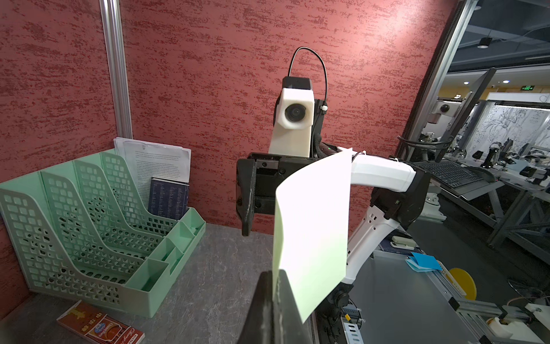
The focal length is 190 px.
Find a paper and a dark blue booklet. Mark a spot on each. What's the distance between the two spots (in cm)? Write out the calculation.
Paper: at (310, 238), depth: about 12.2 cm
Dark blue booklet: at (169, 192), depth: about 69.3 cm
Gap across the image: about 39.8 cm
Depth gap = 69.3 - 12.2 = 57.1 cm
Distance = sqrt(gap across the image^2 + depth gap^2) = sqrt(39.8^2 + 57.1^2) = 69.6 cm
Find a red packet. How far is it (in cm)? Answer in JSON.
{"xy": [83, 319], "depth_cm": 44.0}
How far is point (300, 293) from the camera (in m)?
0.118
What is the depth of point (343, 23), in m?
0.591
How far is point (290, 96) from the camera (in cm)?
18.3
